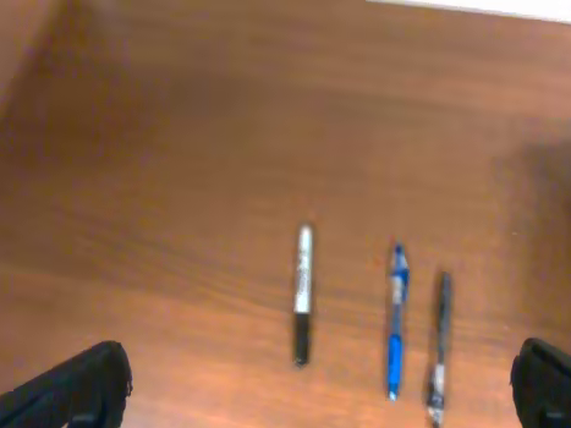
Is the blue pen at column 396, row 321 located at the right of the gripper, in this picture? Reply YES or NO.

YES

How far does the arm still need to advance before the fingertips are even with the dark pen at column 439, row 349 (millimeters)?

about 207 mm

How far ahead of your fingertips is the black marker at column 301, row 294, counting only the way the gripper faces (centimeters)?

about 24.5 cm

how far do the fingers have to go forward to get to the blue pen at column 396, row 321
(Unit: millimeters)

about 226 mm

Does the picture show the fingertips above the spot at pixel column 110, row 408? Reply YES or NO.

YES

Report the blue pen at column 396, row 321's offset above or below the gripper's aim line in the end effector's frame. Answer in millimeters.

178 mm down

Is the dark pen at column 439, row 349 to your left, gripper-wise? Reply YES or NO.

NO

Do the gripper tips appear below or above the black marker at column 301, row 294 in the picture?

below

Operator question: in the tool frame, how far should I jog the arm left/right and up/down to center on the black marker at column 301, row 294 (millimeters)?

26 mm left; 162 mm down

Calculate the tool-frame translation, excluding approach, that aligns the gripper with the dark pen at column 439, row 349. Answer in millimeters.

103 mm right; 196 mm down

